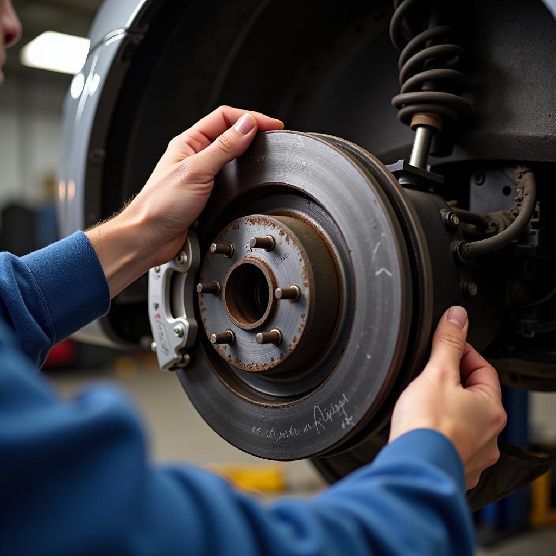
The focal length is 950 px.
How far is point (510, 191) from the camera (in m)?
0.960
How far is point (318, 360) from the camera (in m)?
0.839
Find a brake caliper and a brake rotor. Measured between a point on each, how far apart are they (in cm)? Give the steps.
Brake caliper: at (174, 306), depth ≈ 94.3 cm
Brake rotor: at (331, 296), depth ≈ 81.7 cm
Offset across the image ≈ 14.9 cm
Depth offset = 94.3 - 81.7 = 12.6 cm
Total distance = sqrt(offset across the image^2 + depth offset^2) = sqrt(14.9^2 + 12.6^2) = 19.5 cm
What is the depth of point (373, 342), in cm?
77.8
